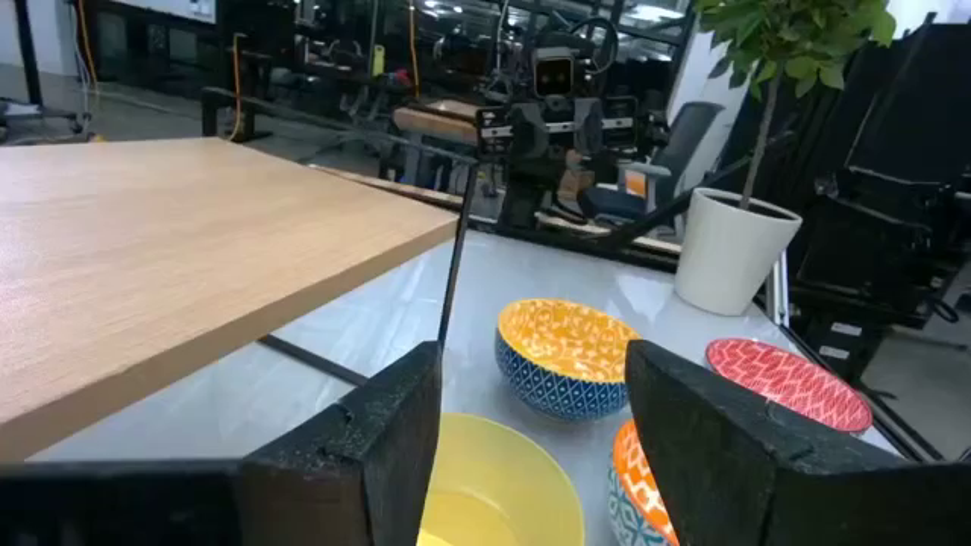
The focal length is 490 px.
wrist-cam gripper alignment to the yellow bowl seen at (486, 480): left: 0.5 inches, down: 6.2 inches
TCP to the yellow bowl seen at (486, 480) along tool axis: 5.4 inches
